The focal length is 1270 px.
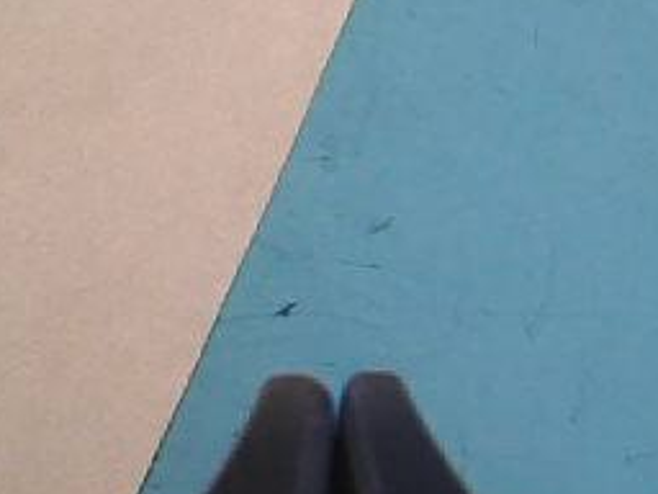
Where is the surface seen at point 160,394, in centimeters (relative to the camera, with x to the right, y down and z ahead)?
(-4.0, 3.5, 30.7)

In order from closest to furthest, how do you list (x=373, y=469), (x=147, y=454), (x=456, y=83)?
(x=373, y=469), (x=147, y=454), (x=456, y=83)

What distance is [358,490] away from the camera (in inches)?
3.86

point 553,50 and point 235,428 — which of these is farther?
point 553,50

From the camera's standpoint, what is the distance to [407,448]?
0.341 ft

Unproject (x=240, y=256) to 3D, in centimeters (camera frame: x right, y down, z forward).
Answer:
(-2.2, 0.2, 32.0)

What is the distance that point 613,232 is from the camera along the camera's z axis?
336mm

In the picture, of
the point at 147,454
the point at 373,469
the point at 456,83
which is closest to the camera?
the point at 373,469

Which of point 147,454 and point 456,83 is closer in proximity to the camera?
point 147,454

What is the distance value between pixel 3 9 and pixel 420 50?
0.112 meters

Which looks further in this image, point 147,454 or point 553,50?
point 553,50

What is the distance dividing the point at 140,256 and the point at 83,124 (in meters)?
0.038

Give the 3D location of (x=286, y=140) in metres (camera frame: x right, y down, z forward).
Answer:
(-0.011, -0.028, 0.331)

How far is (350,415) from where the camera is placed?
11.0 centimetres

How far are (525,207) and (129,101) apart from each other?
0.352 feet

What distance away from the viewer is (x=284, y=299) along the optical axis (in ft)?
1.047

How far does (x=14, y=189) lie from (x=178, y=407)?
68 mm

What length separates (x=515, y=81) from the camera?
0.345 meters

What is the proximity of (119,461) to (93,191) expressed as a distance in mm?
67

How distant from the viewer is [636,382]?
325 millimetres

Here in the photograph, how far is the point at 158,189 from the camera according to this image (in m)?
0.322

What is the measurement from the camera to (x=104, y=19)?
333 mm

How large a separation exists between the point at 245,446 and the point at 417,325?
0.720ft
